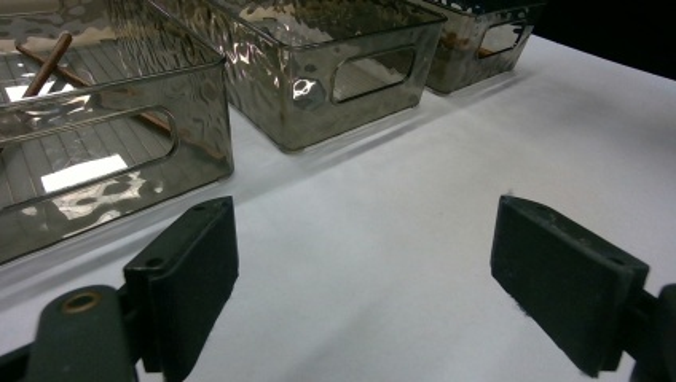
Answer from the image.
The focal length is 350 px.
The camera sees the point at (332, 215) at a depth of 20.8 cm.
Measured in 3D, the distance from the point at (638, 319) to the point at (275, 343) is 12.6 cm.
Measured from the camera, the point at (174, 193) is 19.8 cm away.
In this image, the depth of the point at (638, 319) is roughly 6.2 cm.
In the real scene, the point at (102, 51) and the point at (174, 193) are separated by 23.5 cm, point to point.
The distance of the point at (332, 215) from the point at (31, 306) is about 14.7 cm.
